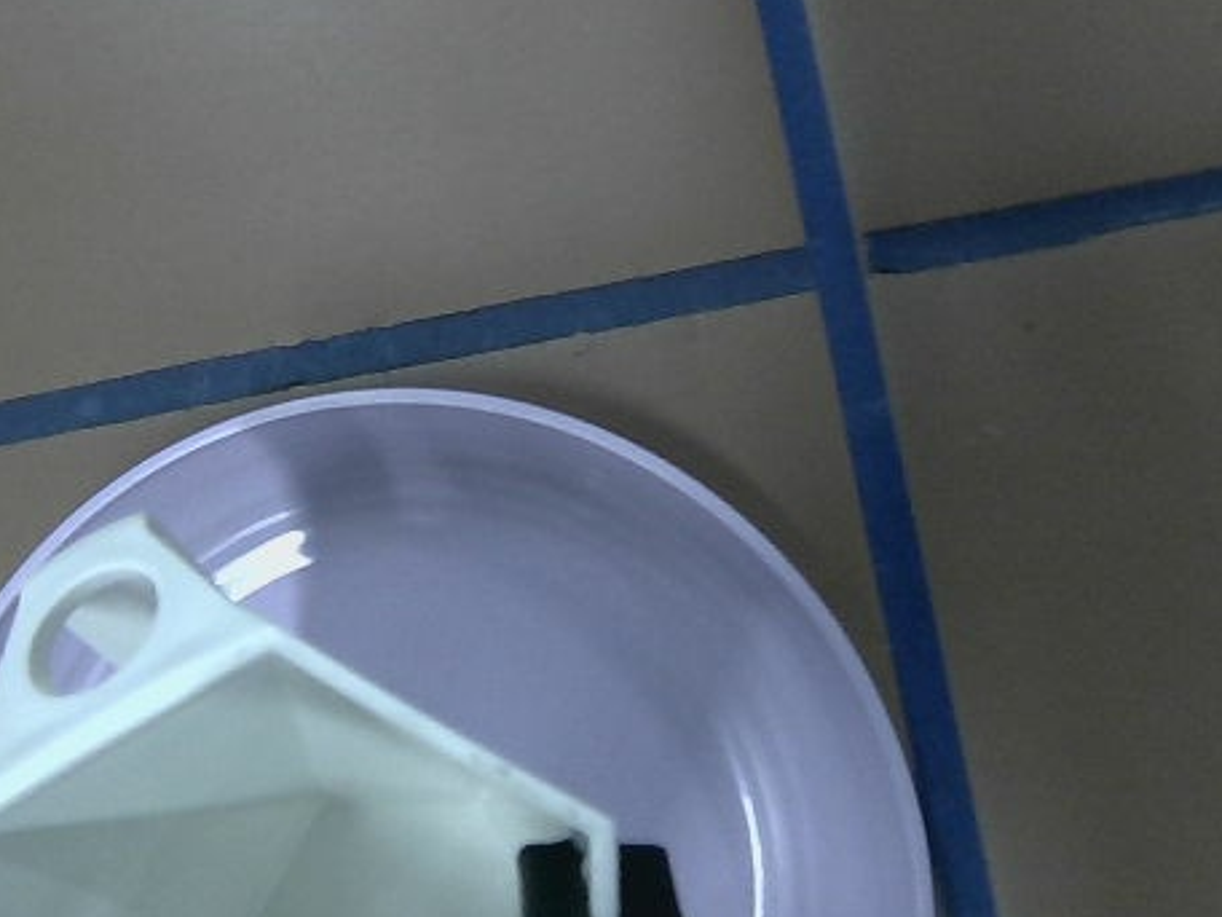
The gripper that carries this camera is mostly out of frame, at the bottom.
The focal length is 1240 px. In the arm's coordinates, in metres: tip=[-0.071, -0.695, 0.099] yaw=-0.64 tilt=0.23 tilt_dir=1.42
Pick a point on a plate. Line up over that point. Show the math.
Plate: pixel (494, 556)
Where the gripper would land: (624, 785)
Offset right in the image: about -0.026 m
Offset up in the image: about 0.047 m
Image right, in the arm's axes = (cos(yaw), sin(yaw)) = (cos(-0.64), sin(-0.64)) = (0.802, -0.597)
Image up, in the arm's axes = (-sin(yaw), cos(yaw)) = (0.597, 0.802)
Move = offset right * image right + offset up * image up = -0.026 * (0.802, -0.597) + 0.047 * (0.597, 0.802) = (0.007, 0.053) m
New position = tip + move = (-0.071, -0.695) + (0.007, 0.053) = (-0.064, -0.642) m
Length of the move = sqrt(0.007^2 + 0.053^2) = 0.053 m
Lined up already (within 0.02 m)? 0.053 >= 0.02, so no
